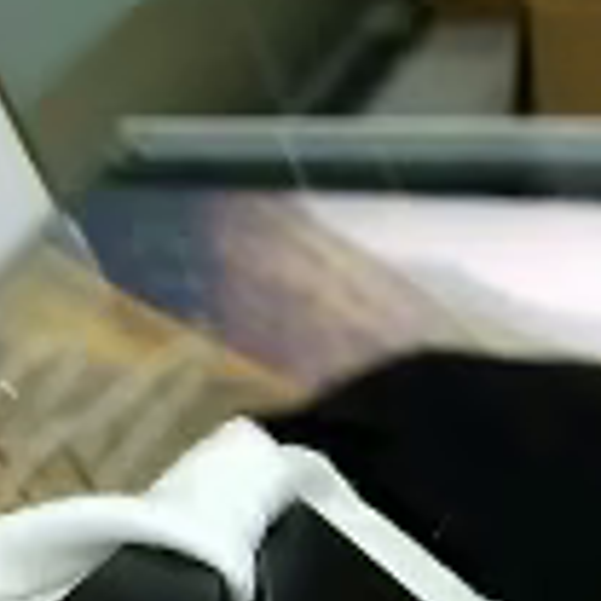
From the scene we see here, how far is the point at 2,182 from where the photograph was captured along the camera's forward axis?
121.6 cm

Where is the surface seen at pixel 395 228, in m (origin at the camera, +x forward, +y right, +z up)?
(1.153, 0.082, 0.062)

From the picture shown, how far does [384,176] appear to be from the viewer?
123.8 centimetres

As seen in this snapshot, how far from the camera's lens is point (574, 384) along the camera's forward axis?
805 mm

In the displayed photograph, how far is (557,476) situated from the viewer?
742 mm

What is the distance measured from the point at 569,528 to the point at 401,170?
572 millimetres

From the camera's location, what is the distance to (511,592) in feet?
2.26

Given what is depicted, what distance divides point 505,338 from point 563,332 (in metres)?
0.04

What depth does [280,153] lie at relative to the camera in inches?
51.07

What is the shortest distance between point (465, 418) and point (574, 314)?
0.21m

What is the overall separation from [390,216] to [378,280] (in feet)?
0.31

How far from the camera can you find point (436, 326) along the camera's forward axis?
3.344 feet

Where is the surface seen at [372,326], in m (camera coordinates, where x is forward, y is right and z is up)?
(1.047, 0.057, -0.021)

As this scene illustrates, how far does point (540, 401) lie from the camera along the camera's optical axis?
79.9cm

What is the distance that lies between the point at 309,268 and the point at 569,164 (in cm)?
23.3

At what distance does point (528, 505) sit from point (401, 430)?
0.366 ft

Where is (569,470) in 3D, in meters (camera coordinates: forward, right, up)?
(0.744, 0.150, -0.095)

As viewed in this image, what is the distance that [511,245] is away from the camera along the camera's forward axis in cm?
107.6
